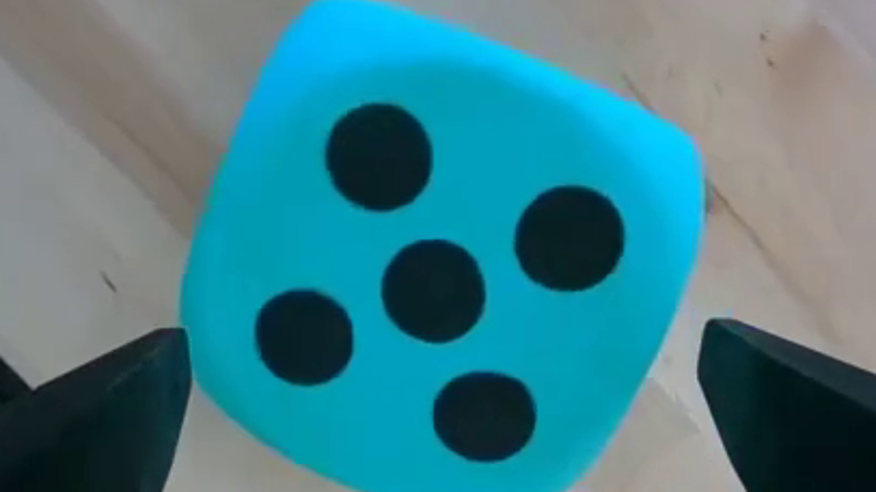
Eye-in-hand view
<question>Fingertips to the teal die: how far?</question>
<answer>1.5cm.</answer>
